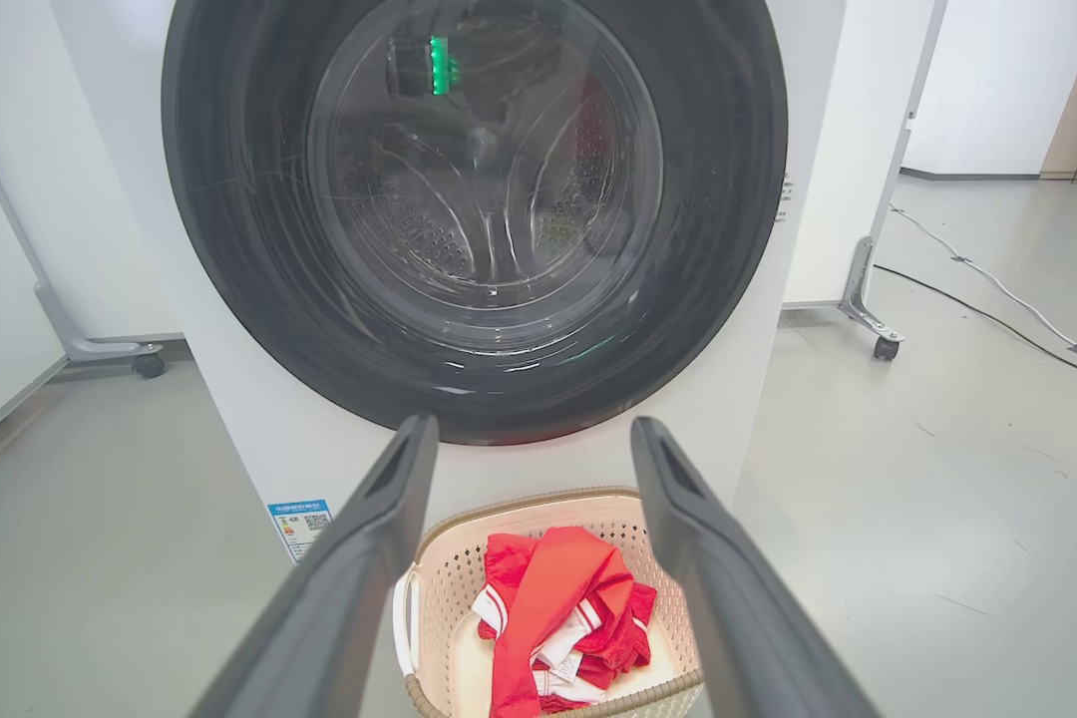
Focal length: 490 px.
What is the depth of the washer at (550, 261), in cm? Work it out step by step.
Real size ≈ 56.7 cm
Edges: (155, 261), (789, 261)
Apparent size = 789 - 155 = 634 px
Distance = focal length · real size / apparent size = 490 · 56.7 / 634 = 43.8 cm
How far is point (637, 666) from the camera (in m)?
0.483
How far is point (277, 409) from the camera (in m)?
0.482
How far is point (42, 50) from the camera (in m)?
0.727
